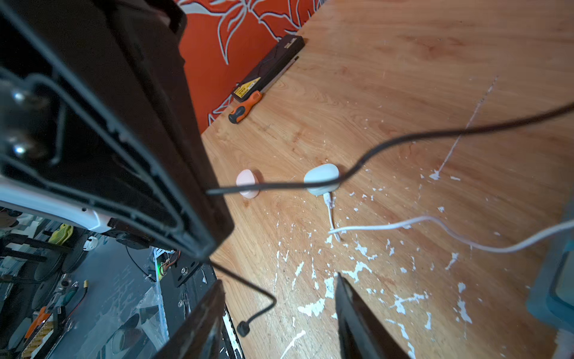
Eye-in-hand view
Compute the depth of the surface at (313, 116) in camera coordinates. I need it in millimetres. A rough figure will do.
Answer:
435
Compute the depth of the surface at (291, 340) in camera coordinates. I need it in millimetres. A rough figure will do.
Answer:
257
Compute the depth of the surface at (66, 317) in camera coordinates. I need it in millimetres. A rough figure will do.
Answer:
513
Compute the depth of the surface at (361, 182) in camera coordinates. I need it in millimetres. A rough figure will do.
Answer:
314
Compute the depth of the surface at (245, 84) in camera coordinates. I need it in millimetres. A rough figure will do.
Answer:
605
